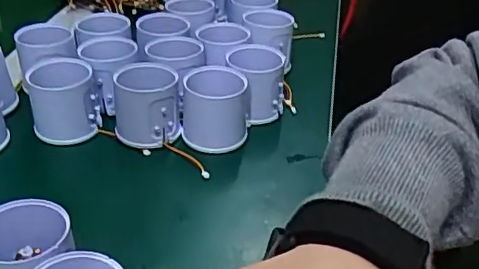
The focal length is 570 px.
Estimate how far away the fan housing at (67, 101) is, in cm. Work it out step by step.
Edges: (62, 57), (62, 145)
Physical size ≈ 7.4 cm
Size in pixels = 145 - 57 = 88 px
Distance = focal length × physical size / size in pixels = 570 × 7.4 / 88 = 47.9 cm
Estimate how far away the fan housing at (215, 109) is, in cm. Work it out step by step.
Edges: (215, 65), (215, 154)
Physical size ≈ 7.4 cm
Size in pixels = 154 - 65 = 89 px
Distance = focal length × physical size / size in pixels = 570 × 7.4 / 89 = 47.4 cm
